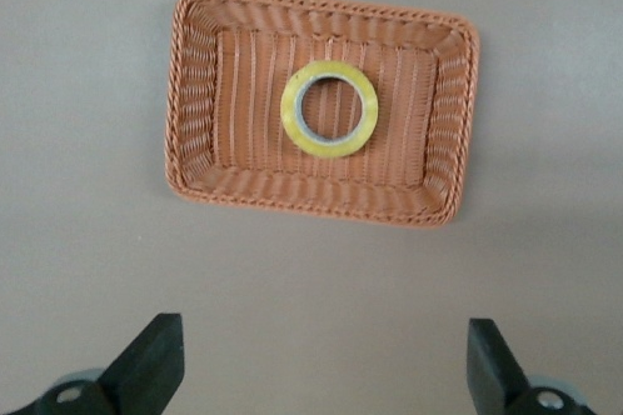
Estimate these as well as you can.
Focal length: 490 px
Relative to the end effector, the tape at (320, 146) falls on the left.
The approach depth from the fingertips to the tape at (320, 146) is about 40.5cm.
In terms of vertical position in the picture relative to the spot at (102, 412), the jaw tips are further up.
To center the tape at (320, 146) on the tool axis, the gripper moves 3.2cm left and 4.4cm up.
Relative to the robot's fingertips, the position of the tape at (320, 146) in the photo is higher.
